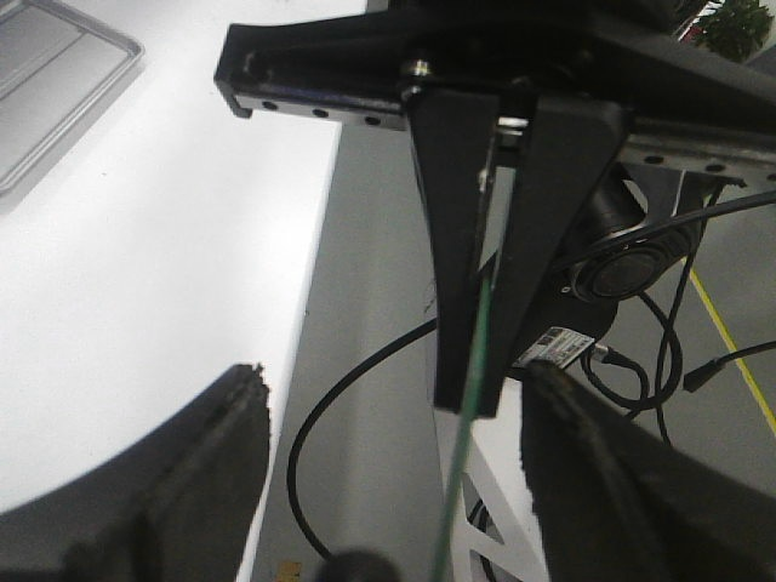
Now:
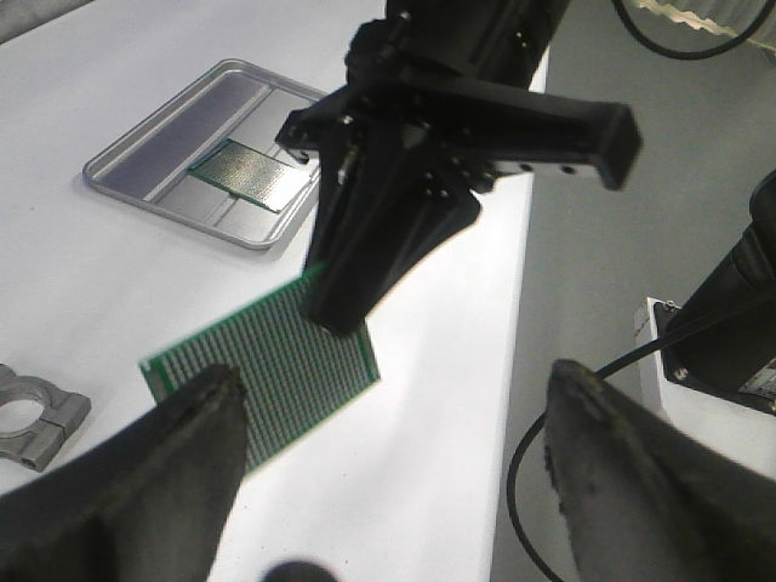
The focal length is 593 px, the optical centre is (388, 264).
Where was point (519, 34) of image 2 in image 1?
moved
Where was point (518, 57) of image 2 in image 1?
moved
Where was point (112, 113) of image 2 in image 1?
out of view
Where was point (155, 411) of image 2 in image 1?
on the gripper
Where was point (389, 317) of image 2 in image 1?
[157, 288]
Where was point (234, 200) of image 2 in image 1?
out of view
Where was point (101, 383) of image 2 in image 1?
out of view
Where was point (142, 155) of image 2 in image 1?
out of view
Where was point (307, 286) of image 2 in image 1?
moved
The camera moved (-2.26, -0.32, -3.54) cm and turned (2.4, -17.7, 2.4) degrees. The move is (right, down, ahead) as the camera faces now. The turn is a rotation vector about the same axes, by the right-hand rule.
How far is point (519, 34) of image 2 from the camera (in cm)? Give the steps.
Same point in image 1: it moved, so can't triangulate
Estimated depth ≈ 21.9 cm
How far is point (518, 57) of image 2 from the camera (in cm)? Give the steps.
Same point in image 1: it moved, so can't triangulate
Estimated depth ≈ 21.9 cm
